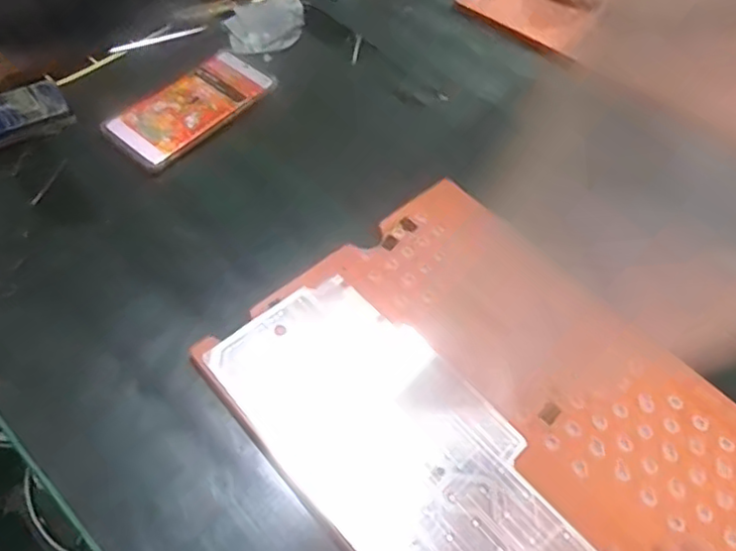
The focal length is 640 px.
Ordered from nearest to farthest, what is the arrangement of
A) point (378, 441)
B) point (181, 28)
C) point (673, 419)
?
point (378, 441) < point (673, 419) < point (181, 28)

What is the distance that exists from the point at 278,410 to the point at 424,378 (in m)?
0.105

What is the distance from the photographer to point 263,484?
0.414 m

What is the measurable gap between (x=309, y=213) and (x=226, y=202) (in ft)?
0.229

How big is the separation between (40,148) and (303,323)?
0.952 feet

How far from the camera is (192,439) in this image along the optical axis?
42.0 centimetres

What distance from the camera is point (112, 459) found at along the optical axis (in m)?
0.407

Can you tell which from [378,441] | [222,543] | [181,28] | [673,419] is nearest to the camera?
[222,543]

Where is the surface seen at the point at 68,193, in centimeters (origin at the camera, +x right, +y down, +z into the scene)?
(-25.1, -6.8, 50.8)

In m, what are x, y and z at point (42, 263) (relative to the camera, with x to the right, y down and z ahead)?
(-0.250, -0.009, 0.466)

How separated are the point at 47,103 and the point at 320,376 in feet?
1.149

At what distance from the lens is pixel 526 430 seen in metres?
0.458

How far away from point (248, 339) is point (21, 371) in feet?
0.515

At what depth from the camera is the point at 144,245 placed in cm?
48.6

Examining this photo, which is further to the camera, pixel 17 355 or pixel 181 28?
pixel 181 28

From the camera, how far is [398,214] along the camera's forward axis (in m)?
0.547

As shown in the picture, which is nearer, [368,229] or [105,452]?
[105,452]

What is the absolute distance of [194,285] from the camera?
47.5 cm

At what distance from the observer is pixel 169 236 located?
49.3 cm

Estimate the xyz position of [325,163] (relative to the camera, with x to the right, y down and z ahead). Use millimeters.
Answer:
(-40, -104, 580)

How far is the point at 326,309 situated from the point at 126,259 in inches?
6.28

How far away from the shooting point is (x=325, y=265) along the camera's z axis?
502 millimetres

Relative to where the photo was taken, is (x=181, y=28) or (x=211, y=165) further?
(x=181, y=28)
